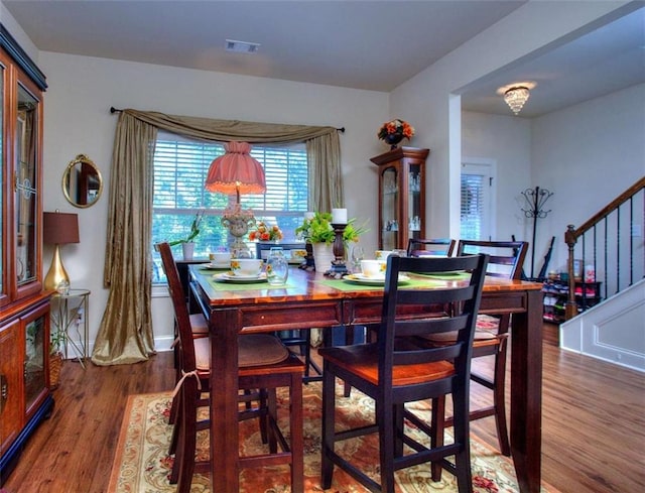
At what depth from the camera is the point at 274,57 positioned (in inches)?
149

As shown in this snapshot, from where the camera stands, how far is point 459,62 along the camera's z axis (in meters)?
3.59

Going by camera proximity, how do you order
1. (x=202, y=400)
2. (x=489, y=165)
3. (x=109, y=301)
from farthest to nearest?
(x=489, y=165)
(x=109, y=301)
(x=202, y=400)

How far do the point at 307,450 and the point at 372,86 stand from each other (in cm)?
376

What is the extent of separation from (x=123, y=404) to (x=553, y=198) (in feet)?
18.5

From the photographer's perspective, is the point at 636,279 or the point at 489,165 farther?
the point at 489,165

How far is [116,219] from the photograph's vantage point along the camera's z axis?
3.72 meters

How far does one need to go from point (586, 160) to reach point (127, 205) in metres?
5.40

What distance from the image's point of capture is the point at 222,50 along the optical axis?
364 centimetres

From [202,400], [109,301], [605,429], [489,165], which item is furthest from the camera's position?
[489,165]

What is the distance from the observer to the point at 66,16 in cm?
306

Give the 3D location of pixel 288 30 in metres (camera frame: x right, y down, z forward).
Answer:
(-0.27, -1.72, 3.28)

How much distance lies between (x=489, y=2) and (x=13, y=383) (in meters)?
3.65

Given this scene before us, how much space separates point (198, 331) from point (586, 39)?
3835 millimetres

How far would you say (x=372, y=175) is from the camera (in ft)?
15.3

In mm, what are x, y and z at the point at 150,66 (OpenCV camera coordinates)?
(-1635, -1716, 3920)

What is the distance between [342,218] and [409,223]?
226cm

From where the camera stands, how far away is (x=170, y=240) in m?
4.03

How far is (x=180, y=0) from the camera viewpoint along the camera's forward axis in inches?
112

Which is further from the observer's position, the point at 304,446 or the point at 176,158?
the point at 176,158

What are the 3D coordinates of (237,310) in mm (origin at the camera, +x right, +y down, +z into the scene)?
(-272, 203, 1317)

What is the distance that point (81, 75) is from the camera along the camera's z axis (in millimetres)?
3746

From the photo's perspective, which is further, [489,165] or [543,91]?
[489,165]
